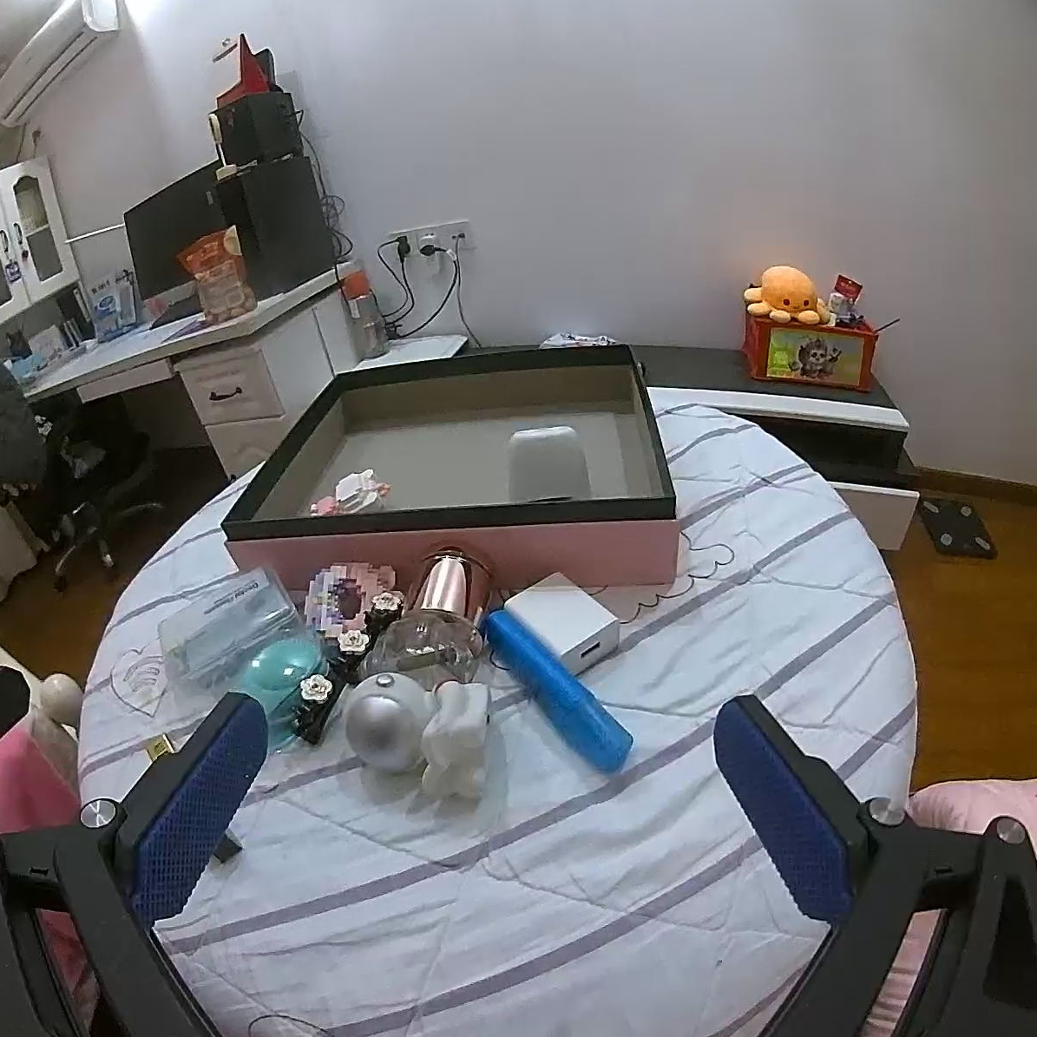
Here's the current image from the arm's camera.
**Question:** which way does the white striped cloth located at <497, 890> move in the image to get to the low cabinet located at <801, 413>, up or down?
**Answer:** up

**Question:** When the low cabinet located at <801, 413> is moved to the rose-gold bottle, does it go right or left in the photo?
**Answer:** left

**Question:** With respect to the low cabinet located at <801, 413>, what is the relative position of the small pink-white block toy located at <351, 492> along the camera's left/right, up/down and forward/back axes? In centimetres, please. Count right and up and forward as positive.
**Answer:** [-79, -26, -64]

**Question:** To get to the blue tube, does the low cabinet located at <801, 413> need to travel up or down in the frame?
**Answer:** down

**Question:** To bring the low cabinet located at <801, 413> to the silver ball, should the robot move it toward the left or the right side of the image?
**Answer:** left

